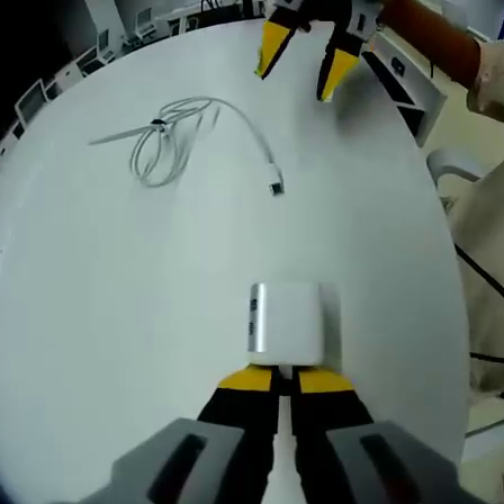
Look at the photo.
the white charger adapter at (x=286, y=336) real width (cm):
3
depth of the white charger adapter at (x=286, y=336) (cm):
11
